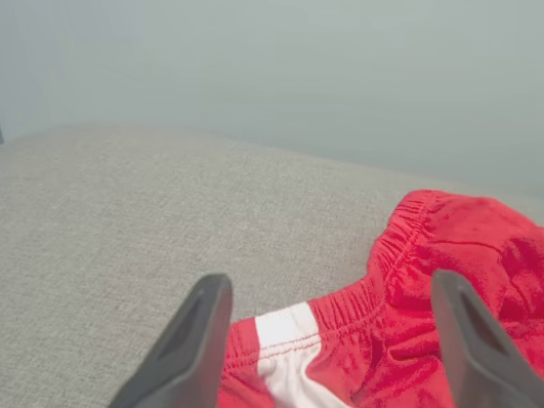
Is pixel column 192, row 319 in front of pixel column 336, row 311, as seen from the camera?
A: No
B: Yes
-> B
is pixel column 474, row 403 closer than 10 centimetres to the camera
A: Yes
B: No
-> A
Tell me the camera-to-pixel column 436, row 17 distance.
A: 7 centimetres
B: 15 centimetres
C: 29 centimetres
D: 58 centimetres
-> D
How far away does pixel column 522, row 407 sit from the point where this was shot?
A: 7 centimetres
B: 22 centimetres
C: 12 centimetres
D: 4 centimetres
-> A
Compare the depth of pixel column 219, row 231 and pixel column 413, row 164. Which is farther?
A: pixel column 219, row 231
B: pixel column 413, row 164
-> B
